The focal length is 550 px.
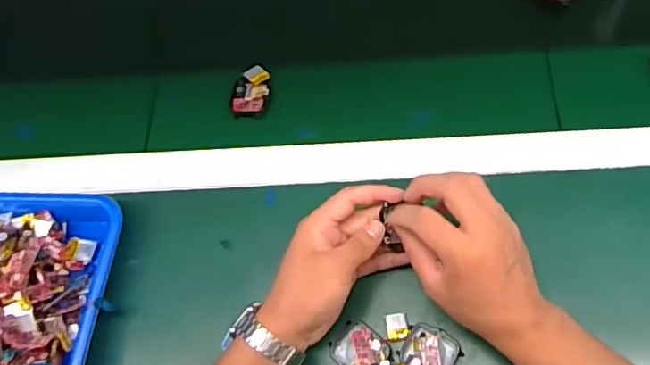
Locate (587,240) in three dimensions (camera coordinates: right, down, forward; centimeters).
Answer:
(23.5, 5.2, 45.6)

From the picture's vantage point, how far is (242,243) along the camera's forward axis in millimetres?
515

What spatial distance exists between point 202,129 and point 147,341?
20.5cm

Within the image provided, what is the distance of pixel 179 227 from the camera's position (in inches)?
20.47

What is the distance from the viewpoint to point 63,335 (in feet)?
1.61

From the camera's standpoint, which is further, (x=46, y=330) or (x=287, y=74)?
(x=287, y=74)

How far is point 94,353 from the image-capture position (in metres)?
0.48

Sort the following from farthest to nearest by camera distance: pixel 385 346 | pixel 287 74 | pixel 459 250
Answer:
1. pixel 287 74
2. pixel 385 346
3. pixel 459 250

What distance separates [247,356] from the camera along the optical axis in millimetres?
414

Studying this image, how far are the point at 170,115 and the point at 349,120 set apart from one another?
0.18 meters

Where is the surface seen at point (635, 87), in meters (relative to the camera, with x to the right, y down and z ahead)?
(0.308, -0.095, 0.500)

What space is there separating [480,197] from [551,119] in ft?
0.60

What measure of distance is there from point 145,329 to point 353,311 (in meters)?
0.18

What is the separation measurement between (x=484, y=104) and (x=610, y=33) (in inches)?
20.32

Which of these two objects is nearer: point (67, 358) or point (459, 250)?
point (459, 250)

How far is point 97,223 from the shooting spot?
555 millimetres

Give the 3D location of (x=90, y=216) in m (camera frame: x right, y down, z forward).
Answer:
(-0.211, 0.032, 0.554)

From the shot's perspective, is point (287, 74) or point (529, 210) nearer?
point (529, 210)

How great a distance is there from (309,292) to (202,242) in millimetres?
145

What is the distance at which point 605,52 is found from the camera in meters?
0.52

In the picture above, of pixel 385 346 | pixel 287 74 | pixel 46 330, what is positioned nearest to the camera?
pixel 385 346

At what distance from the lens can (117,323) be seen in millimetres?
503

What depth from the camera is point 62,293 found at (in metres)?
0.51
